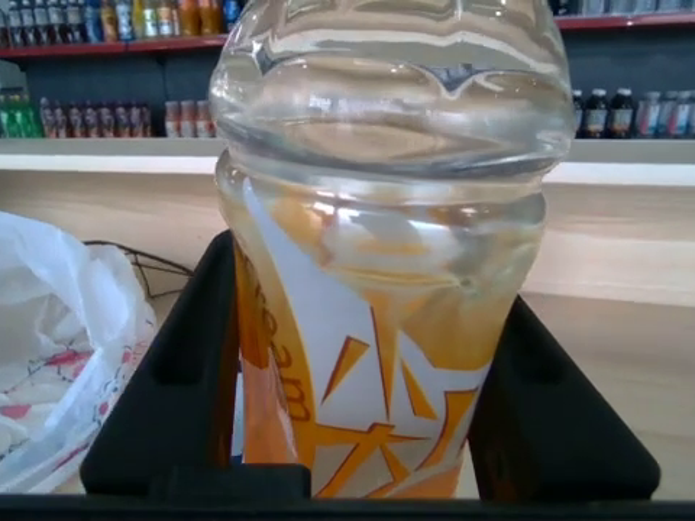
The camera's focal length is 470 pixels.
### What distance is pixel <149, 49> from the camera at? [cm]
179.3 centimeters

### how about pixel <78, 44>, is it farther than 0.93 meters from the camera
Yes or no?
yes

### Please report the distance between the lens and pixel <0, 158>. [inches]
22.4 inches

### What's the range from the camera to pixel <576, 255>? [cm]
55.5 centimeters

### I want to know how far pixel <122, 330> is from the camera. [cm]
40.9 centimeters

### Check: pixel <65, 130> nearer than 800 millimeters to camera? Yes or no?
no

